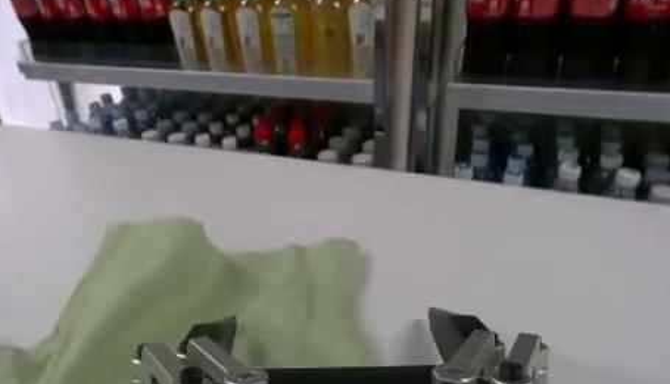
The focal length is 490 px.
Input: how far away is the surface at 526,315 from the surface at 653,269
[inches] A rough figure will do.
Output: Best guess: 3 inches.
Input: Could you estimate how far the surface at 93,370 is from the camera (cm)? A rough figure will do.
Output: The depth is 21 centimeters.
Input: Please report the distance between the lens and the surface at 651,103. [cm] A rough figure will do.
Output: 69 centimeters or so.
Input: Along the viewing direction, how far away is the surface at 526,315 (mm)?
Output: That's 238 millimeters.
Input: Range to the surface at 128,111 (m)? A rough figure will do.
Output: 1.24 meters from the camera.
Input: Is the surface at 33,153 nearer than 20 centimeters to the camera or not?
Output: No
